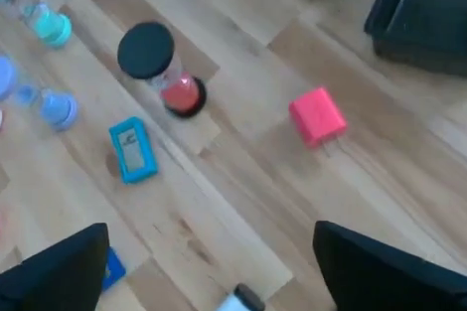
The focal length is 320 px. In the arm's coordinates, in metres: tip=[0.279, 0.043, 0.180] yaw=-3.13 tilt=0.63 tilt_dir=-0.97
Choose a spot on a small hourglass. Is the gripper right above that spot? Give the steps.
Small hourglass: pixel (148, 60)
Going straight down, the gripper lands at: (282, 229)
Offset right in the image ≈ -0.081 m
Offset up in the image ≈ 0.125 m
Image right, in the arm's axes = (cos(yaw), sin(yaw)) = (cos(-3.13), sin(-3.13)) = (-1.000, -0.012)
Image up, in the arm's axes = (-sin(yaw), cos(yaw)) = (0.012, -1.000)
Move = offset right × image right + offset up × image up = -0.081 × (-1.000, -0.012) + 0.125 × (0.012, -1.000) = (0.083, -0.124) m
New position = tip + move = (0.279, 0.043) + (0.083, -0.124) = (0.362, -0.081) m
Distance to move = √(0.083² + (-0.124)²) = 0.149 m
Lined up (within 0.02 m)? 0.149 ≥ 0.02, so no
